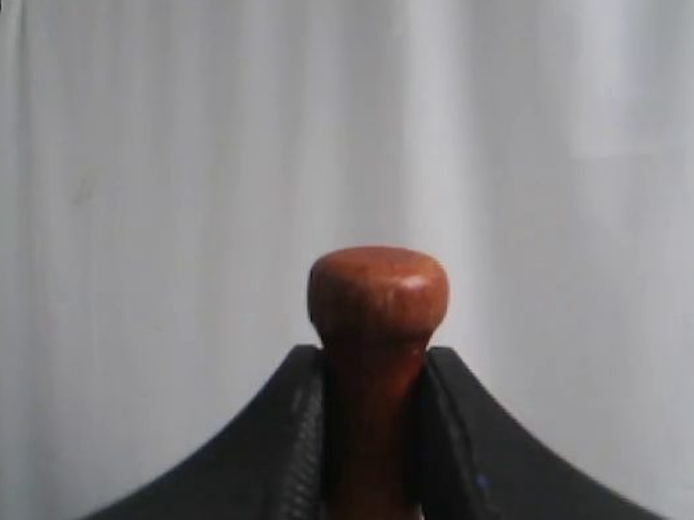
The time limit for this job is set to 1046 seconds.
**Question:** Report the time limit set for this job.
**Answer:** The time limit for this job is 1046 seconds.

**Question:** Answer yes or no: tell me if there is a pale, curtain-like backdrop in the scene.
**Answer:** Yes

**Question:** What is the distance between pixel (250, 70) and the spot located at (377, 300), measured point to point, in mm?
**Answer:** approx. 657 millimetres

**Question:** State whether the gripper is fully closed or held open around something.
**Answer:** Held open around an object

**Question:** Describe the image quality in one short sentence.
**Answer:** The image is soft and slightly blurry, with dim, muted lighting.

